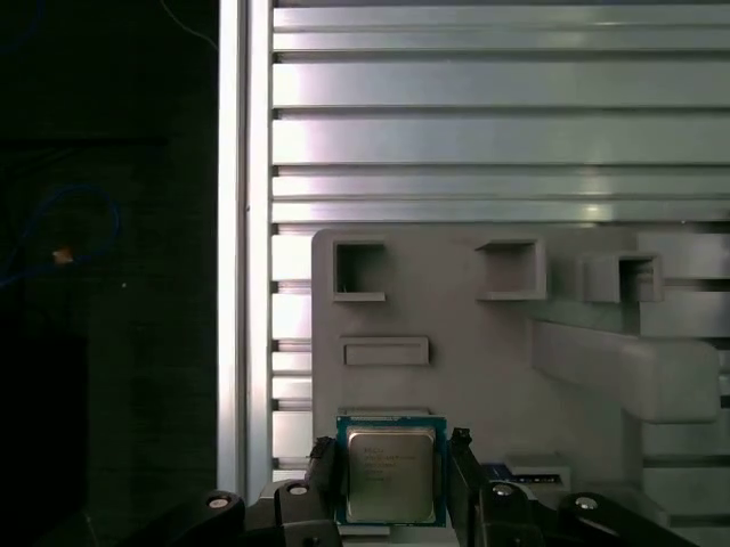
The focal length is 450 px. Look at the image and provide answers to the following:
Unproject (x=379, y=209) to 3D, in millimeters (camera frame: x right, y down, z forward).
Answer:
(11, -48, 310)

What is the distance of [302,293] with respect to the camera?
31.0 cm

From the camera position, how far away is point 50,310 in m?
1.176

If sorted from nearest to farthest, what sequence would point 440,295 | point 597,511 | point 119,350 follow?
point 597,511 → point 440,295 → point 119,350

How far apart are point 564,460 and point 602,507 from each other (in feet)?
0.672

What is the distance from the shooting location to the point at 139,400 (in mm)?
1162

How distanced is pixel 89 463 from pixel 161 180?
2.493 feet

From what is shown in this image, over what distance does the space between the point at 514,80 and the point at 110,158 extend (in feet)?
3.897

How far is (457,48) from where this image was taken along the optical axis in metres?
0.311

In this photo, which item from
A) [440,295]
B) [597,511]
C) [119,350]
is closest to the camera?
[597,511]

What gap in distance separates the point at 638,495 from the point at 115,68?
4.670 ft

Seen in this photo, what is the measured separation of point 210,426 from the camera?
1156 mm

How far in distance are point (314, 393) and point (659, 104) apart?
30.8cm

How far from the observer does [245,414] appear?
31.3 centimetres

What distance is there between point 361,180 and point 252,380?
156 mm

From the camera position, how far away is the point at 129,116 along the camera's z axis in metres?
1.190

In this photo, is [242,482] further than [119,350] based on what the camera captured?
No

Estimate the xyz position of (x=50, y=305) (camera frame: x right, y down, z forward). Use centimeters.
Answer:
(-82.2, 6.9, 117.6)

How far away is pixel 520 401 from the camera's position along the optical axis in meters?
0.298

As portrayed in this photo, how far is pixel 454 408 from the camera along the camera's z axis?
0.299 m

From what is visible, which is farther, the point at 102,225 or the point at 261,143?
the point at 102,225

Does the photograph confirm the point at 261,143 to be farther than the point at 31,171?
No

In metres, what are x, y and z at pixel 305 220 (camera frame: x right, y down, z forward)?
(-0.040, -0.041, 0.311)
